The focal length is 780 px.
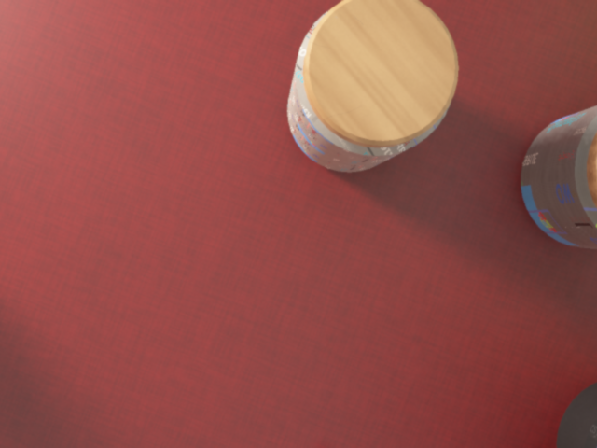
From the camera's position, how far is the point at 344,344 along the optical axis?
1.630 ft

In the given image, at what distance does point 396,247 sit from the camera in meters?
0.498

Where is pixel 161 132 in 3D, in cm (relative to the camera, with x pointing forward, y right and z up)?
(49.1, -8.6, 5.8)

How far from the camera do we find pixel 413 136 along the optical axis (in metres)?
0.358

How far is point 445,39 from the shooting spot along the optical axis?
0.358 m

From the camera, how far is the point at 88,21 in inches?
19.27

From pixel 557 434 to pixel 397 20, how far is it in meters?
0.295

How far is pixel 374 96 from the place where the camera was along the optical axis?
35.6 centimetres

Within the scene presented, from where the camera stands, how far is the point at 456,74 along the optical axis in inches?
14.14

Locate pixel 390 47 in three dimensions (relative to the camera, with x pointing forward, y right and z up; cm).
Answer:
(35.7, 4.2, 8.0)

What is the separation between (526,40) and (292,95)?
178 millimetres

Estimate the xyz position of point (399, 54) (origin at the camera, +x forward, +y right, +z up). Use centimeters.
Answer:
(35.7, 4.6, 7.7)

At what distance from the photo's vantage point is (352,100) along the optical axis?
0.356 m

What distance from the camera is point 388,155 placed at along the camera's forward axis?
38.1 centimetres
